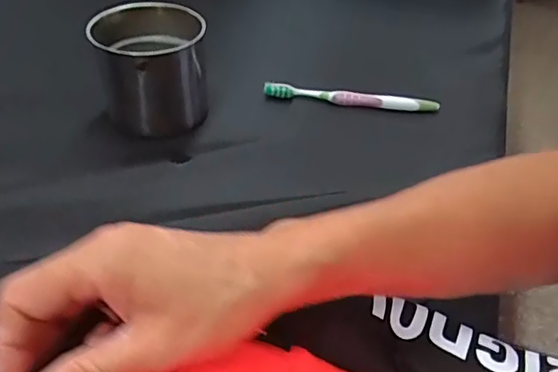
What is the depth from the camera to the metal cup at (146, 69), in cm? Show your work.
Edges: (146, 1), (146, 137)
Real size across the view ~ 13.5 cm
Size in the image = 137 - 1 = 136 px
Focal length ~ 540 px
Distance from the camera = focal length * real size / size in the image = 540 * 13.5 / 136 = 53.6 cm
